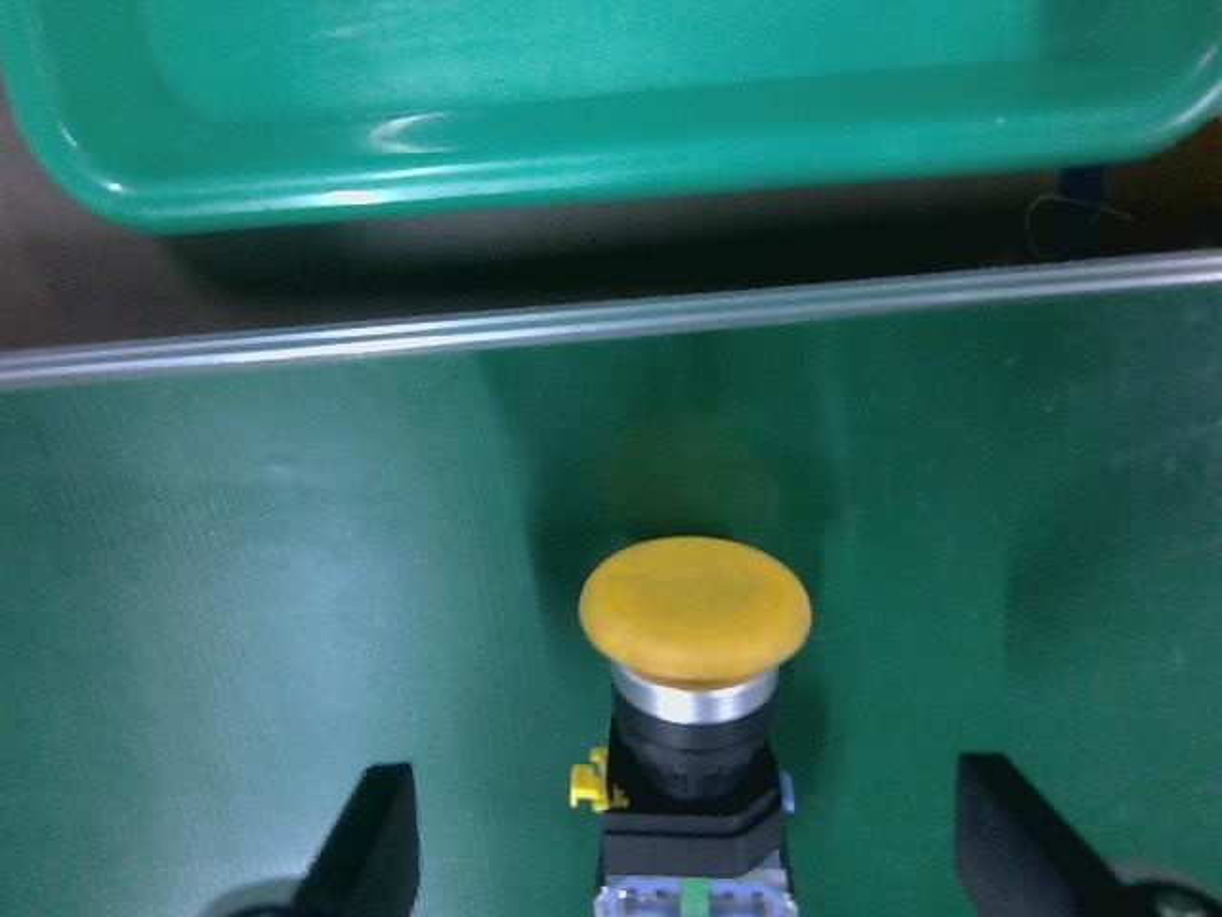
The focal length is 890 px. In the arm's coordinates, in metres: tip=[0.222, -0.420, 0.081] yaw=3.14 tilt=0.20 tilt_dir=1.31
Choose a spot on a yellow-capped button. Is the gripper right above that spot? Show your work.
Yellow-capped button: at (694, 612)
Going straight down, the gripper lands at: (680, 778)
Gap right in the picture ≈ 0.002 m
Gap up in the picture ≈ 0.033 m
Picture right, in the arm's axes = (cos(yaw), sin(yaw)) = (cos(3.14), sin(3.14)) = (-1.000, 0.002)
Picture up, in the arm's axes = (-sin(yaw), cos(yaw)) = (-0.002, -1.000)
Move = gap right · picture right + gap up · picture up = 0.002 · (-1.000, 0.002) + 0.033 · (-0.002, -1.000) = (-0.002, -0.033) m
Target = tip + move = (0.222, -0.420) + (-0.002, -0.033) = (0.220, -0.453) m
Distance to move = √((-0.002)² + (-0.033)²) = 0.033 m
Lined up (within 0.02 m)? 0.033 ≥ 0.02, so no
